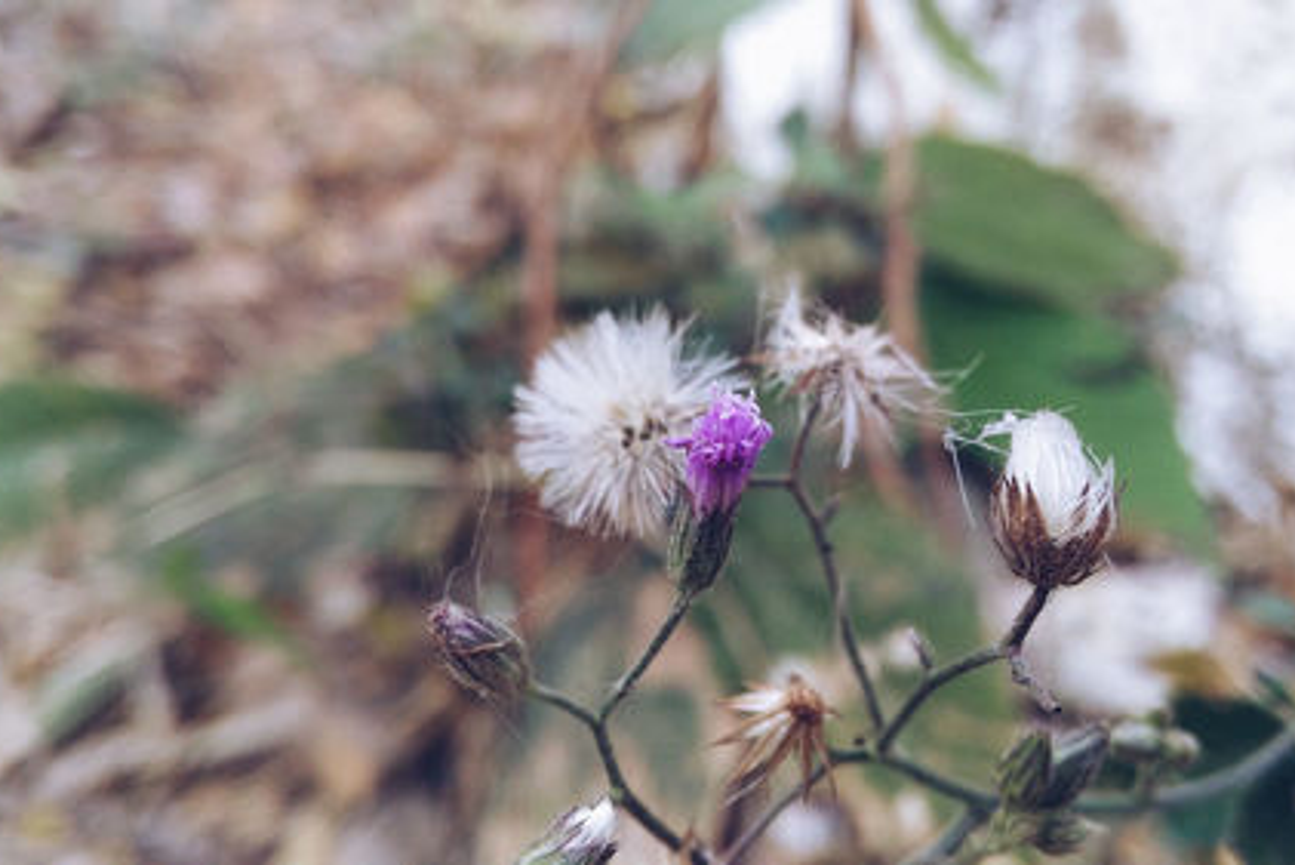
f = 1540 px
So how far away from us is the withered flower head seen at (844, 370) in this picture?
(a) 225 mm (b) 104 mm
=> (b) 104 mm
At what distance from the camera does the wilted bud seen at (715, 484) appear?
(a) 40 mm (b) 144 mm (c) 62 mm (d) 94 mm
=> (d) 94 mm
Straight-line distance, the thin green stem seen at (832, 571) to the white fluffy seed head seen at (613, 420)?
=> 18 mm
Give me the range from the camera to point (647, 340).
(a) 67 mm (b) 107 mm
=> (b) 107 mm
Given 200 mm, is the thin green stem seen at (832, 571) nearer the camera than that?
(a) No (b) Yes
=> (b) Yes
The seed pod seen at (1050, 503) is less than 40 mm from camera, true?
(a) Yes (b) No
=> (b) No
